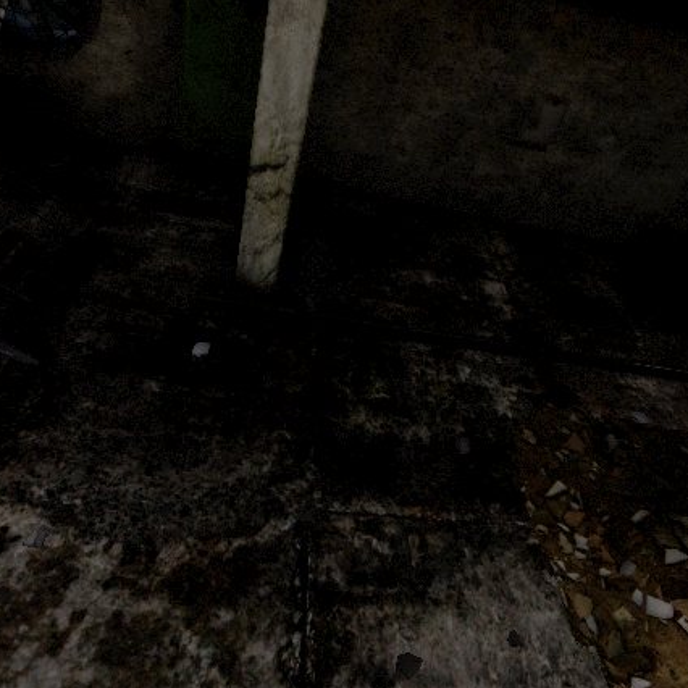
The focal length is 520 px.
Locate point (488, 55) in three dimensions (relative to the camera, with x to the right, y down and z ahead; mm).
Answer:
(2044, -4087, 6965)

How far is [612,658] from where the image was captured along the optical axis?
13.4 ft

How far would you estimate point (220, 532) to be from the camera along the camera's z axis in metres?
4.07

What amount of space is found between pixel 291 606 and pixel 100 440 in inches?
79.7

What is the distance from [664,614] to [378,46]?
706cm

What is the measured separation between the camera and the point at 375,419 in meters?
5.17

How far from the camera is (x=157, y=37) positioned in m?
6.73

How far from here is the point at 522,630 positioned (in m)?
4.09

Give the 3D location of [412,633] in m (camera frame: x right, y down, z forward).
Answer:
(0.50, 2.07, 3.89)

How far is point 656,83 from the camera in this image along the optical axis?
23.9 ft

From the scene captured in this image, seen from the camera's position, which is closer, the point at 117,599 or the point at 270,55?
the point at 117,599

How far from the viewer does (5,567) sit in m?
3.60

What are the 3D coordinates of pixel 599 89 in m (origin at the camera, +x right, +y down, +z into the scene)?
(3.79, -3.79, 7.32)

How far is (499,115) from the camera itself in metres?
7.57

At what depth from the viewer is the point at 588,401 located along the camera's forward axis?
607 centimetres

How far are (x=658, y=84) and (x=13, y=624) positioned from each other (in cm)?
955

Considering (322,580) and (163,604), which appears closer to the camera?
(163,604)

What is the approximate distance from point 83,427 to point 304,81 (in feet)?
11.5

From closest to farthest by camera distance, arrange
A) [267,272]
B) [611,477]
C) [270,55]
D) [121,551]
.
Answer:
[121,551]
[270,55]
[611,477]
[267,272]

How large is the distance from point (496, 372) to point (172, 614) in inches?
161

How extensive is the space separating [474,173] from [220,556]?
6.84 m

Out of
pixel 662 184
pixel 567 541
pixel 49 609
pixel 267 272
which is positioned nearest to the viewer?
pixel 49 609

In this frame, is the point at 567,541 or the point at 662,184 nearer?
the point at 567,541
